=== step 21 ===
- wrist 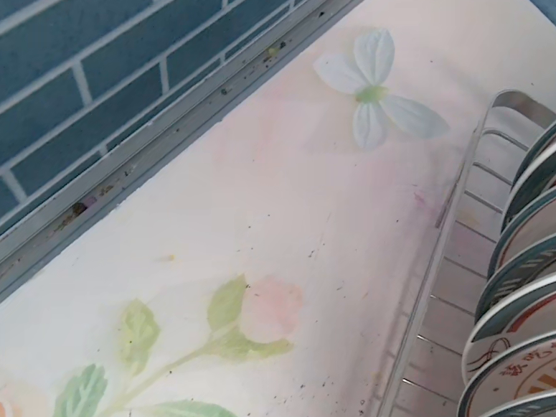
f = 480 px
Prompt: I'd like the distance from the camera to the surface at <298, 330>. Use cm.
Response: 32.5 cm

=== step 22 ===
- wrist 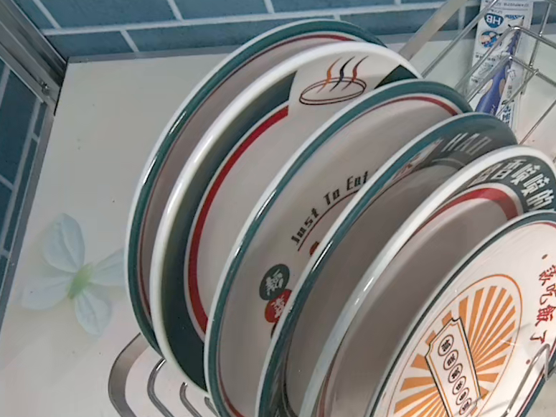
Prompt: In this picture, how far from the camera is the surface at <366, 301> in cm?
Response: 17.5 cm

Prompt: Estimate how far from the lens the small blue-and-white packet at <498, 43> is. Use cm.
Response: 44.2 cm

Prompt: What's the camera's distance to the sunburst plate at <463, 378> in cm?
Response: 23.5 cm

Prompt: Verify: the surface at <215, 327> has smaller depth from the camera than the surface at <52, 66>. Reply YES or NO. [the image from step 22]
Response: YES

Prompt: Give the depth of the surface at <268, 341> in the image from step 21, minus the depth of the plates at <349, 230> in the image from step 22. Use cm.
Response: 14.0 cm

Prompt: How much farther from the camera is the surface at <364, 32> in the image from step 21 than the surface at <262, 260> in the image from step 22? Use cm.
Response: 24.6 cm

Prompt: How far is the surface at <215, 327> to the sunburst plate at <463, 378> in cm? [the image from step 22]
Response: 13.2 cm

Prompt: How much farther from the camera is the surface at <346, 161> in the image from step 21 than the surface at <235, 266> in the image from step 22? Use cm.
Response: 19.3 cm

